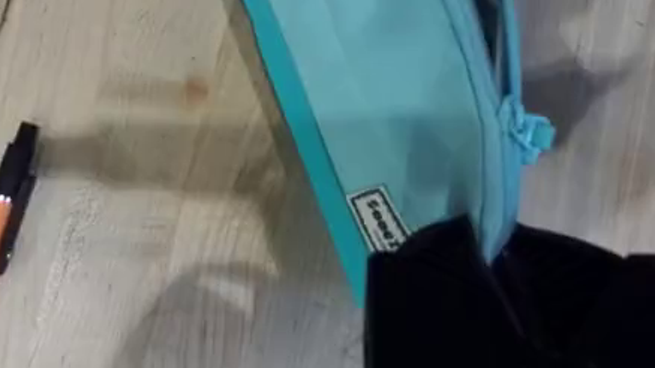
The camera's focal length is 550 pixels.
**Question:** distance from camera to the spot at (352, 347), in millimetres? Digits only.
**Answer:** 262

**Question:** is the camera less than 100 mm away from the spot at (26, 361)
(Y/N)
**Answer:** N

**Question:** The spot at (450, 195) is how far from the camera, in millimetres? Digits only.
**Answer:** 186

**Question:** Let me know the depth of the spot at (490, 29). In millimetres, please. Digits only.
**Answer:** 176

